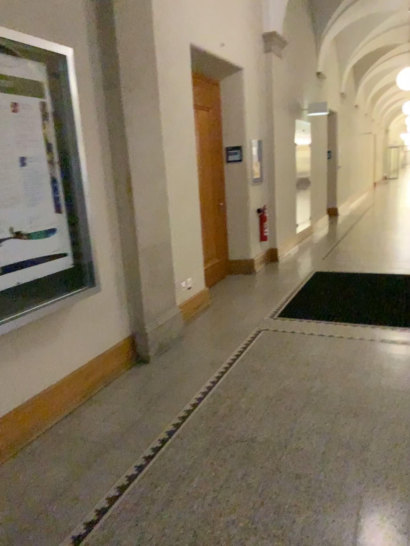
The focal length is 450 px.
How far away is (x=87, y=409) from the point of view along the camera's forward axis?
114 inches

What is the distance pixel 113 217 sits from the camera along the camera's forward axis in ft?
10.9

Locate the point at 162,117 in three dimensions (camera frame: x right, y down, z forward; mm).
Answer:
(-366, -1310, 3949)

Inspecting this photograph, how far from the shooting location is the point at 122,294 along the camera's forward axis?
11.4 feet

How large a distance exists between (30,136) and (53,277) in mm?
808

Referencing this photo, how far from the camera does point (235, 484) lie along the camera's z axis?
2125 millimetres

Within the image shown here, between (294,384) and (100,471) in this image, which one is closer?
(100,471)

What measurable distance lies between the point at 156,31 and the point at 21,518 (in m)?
3.44

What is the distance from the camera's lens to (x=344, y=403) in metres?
2.80

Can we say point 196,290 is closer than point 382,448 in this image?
No

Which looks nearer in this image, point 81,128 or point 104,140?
point 81,128

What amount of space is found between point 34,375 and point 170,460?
3.17 feet

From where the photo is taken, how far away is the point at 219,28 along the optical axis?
493cm

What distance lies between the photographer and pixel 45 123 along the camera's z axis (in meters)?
2.57

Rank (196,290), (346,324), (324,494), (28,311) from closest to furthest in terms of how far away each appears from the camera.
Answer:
(324,494) < (28,311) < (346,324) < (196,290)

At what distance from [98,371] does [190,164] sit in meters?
2.19

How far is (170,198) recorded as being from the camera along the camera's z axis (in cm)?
415

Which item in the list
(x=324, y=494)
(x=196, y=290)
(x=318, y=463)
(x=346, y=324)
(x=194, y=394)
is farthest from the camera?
(x=196, y=290)

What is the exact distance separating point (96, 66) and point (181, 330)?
2350 millimetres

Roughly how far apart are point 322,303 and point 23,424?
3.31 m

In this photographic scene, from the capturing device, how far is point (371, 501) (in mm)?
1994

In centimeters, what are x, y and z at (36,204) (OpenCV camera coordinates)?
(-94, -35, 254)

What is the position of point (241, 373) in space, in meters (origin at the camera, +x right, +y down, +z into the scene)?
(0.27, 0.77, 3.29)
